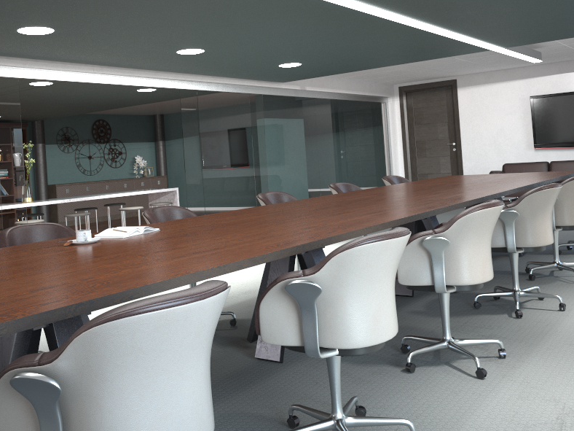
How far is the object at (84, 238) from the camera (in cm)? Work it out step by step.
Edge pixels: (67, 241), (100, 239)
Physical span ≈ 14.6 cm
Span in the image = √((100 − 67)² + (241 − 239)²) = 33 px
Focal length ≈ 650 px
Depth = focal length × physical span ÷ span in the image = 650 × 14.6 ÷ 33 = 287.6 cm
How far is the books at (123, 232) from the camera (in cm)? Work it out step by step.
Edge pixels: (98, 233), (159, 231)
Physical span ≈ 29.4 cm
Span in the image = √((159 − 98)² + (233 − 231)²) = 61 px
Depth = focal length × physical span ÷ span in the image = 650 × 29.4 ÷ 61 = 313.3 cm
